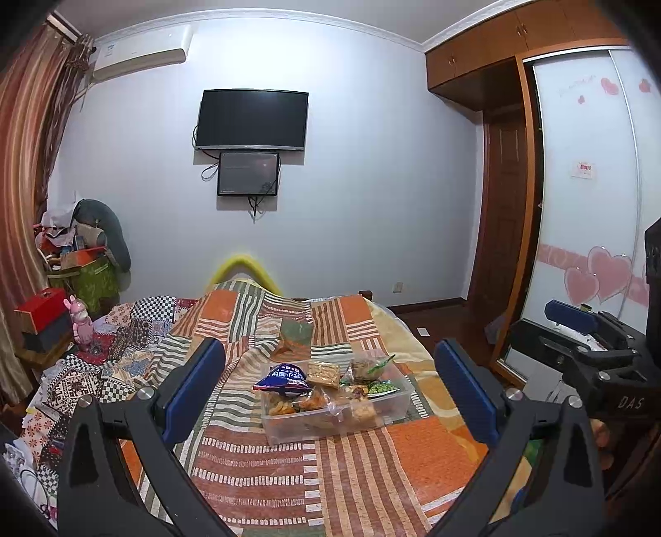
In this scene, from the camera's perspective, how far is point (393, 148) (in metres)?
1.804

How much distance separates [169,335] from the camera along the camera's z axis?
0.662 m

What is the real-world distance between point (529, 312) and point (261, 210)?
1.807 m

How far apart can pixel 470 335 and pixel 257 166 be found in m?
2.058

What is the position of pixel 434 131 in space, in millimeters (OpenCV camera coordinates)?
(910, -1186, 1867)

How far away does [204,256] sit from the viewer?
160.7 centimetres

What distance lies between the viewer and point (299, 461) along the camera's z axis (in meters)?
0.305

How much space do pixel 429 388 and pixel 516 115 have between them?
7.824 feet

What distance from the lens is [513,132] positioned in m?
1.582

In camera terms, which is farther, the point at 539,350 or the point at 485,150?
the point at 485,150

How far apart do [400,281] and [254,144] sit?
62.47 inches

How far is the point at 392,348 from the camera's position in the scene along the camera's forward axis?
0.751m

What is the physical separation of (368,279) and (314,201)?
764 mm

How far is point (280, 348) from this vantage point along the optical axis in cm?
69.7

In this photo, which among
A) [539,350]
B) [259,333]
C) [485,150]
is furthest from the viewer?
[485,150]

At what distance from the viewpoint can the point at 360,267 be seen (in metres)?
1.996

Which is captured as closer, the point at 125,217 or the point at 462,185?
the point at 125,217

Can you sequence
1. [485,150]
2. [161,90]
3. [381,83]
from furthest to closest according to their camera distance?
[485,150] → [381,83] → [161,90]

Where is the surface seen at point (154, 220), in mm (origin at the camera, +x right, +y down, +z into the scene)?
(-1217, -324, 1424)

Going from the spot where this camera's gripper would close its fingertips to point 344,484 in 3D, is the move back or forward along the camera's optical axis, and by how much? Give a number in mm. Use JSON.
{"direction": "forward", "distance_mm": 129}

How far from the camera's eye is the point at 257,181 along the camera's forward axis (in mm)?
1519

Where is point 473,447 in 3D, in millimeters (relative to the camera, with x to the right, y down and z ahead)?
(228, 290, 282)

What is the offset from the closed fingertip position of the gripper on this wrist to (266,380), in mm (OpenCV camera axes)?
(-107, 154, 255)

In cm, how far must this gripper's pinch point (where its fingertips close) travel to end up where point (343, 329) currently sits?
75.1

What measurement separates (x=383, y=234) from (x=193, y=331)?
1597 mm

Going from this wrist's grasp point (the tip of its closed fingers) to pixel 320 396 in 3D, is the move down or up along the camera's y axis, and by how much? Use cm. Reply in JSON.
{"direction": "down", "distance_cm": 17.0}
